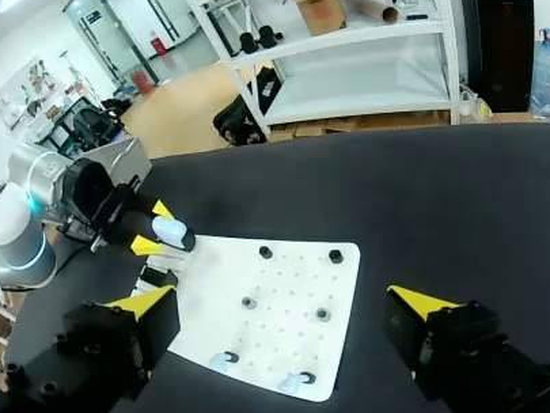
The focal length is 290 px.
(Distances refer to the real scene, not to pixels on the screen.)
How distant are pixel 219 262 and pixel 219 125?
1718 mm

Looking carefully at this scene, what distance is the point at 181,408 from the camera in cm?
24.4

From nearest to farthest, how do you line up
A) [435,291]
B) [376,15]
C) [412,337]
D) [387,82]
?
[412,337] → [435,291] → [376,15] → [387,82]

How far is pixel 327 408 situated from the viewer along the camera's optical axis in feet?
0.66

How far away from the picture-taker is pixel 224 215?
39.7 centimetres

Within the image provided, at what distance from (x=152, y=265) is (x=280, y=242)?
20.1cm

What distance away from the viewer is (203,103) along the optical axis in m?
2.66

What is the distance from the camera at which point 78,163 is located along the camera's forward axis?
1.029 feet

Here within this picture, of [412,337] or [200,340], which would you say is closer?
[412,337]

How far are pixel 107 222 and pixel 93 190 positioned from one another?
0.05 meters

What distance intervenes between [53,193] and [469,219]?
1.665ft

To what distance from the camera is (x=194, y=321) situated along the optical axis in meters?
0.30

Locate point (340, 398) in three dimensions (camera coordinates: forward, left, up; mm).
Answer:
(202, -53, -166)

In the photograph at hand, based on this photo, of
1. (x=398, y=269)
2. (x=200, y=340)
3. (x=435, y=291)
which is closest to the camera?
(x=435, y=291)

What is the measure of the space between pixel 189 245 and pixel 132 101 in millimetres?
4611

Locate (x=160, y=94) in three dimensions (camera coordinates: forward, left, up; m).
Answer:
(3.561, 1.605, 1.533)

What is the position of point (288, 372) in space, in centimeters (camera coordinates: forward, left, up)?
(23.1, -1.0, -15.2)

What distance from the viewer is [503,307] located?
7.15 inches

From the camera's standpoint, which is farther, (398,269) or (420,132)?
(420,132)

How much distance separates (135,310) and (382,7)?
1320mm

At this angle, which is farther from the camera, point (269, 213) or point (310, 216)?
point (269, 213)

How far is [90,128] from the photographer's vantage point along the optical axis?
2.17 meters

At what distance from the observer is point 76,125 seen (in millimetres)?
2195
